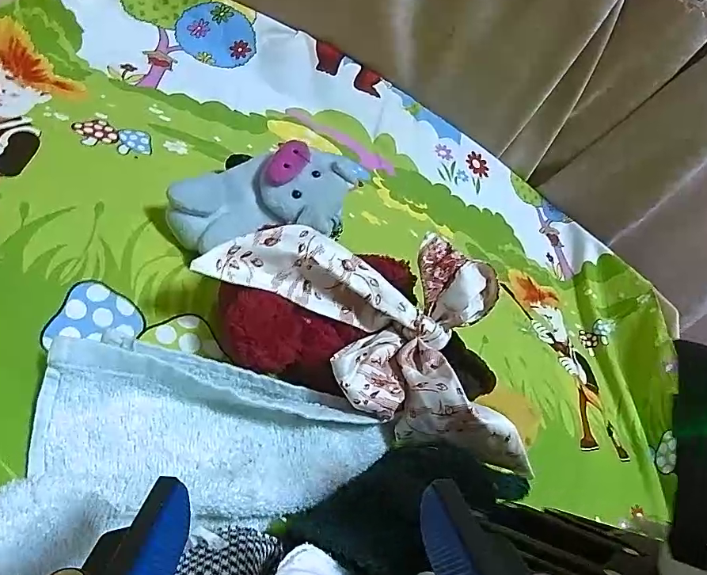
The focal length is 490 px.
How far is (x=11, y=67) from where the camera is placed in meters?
0.291

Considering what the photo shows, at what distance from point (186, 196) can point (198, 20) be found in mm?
354

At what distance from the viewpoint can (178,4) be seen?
47.8 centimetres

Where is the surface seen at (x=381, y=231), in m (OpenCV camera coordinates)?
(0.025, -0.051, 0.443)

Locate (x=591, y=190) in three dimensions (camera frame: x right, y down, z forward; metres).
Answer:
(0.385, -0.166, 0.715)

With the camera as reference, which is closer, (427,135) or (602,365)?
(602,365)

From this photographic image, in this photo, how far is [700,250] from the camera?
0.680 metres

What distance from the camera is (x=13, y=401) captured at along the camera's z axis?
0.160m

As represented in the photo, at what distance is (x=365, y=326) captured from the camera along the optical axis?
0.255m

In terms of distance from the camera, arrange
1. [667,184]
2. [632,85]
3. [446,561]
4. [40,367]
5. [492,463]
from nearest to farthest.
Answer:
[446,561] < [40,367] < [492,463] < [632,85] < [667,184]

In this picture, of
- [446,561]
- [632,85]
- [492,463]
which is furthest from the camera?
[632,85]

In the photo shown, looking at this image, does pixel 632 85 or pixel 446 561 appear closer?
pixel 446 561

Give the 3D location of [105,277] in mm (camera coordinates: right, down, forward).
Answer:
(-128, -8, 231)

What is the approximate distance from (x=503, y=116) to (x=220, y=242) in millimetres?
521

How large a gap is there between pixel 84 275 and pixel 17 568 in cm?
15.6

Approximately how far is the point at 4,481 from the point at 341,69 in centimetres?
57.1

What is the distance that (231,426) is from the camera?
0.665 ft

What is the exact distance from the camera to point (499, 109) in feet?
2.088

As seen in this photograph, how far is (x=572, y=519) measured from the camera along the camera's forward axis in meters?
0.189

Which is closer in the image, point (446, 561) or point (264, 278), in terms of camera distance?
point (446, 561)

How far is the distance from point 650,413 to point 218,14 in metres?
0.703

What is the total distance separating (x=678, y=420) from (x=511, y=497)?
0.491ft

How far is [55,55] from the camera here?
35.0 cm
